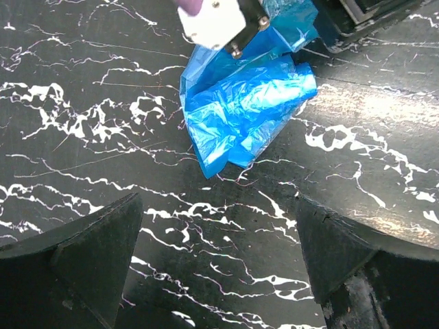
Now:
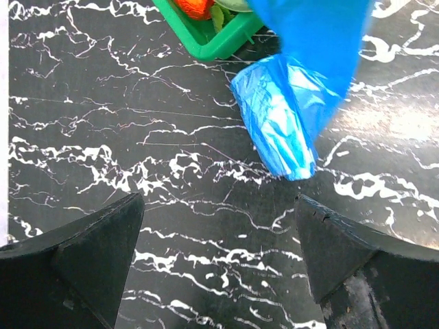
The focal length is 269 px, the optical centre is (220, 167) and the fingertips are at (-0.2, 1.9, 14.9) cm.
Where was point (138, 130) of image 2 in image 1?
[96, 67]
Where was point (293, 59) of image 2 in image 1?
out of view
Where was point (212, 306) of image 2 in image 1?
[171, 261]
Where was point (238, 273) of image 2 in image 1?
[200, 227]
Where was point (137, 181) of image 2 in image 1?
[93, 126]
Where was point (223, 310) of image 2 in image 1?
[183, 265]
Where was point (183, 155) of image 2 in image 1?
[146, 98]
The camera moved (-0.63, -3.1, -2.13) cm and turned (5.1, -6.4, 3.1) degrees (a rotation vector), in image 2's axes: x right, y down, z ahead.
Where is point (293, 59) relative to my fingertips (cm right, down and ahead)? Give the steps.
In image 1: out of view, so can't triangulate
Depth by eye ≈ 21.5 cm
Right of the camera = (x − centre x) × depth / focal length = (293 − 220) × 21.5 / 269 = 5.8 cm
Down from the camera = (y − centre y) × depth / focal length = (59 − 167) × 21.5 / 269 = -8.6 cm
From the fingertips = (right, down, depth) − fingertips = (5.8, -8.6, 21.5) − (-0.2, 1.9, 14.9) = (6.0, -10.5, 6.6) cm
If I closed now, would that point be between the fingertips? no
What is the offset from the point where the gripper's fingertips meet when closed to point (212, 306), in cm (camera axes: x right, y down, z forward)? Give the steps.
In image 1: (171, 261)
Lens distortion: small
Corrected for the turn = (171, 261) rotated by (-5.1, 6.4, -3.1) degrees = (206, 289)
Parallax in y = 289 − 306 = -17 px
Pixels from centre = 289 − 167 = 122 px
Depth = (focal length × move down − pixels from centre × move ahead) / parallax = (269 × (-3.1) − 122 × (-2.13)) / (-17) = (-833.9 − (-259.86)) / (-17) = -574.04 / (-17) = 33.8 cm
Right of the camera ≈ -1.0 cm
Down from the camera ≈ 17.7 cm
From the fingertips = (right, down, depth) − fingertips = (-1.0, 17.7, 33.8) − (-0.2, 1.9, 14.9) = (-0.8, 15.8, 18.9) cm
If I closed now, would that point be between the fingertips? no
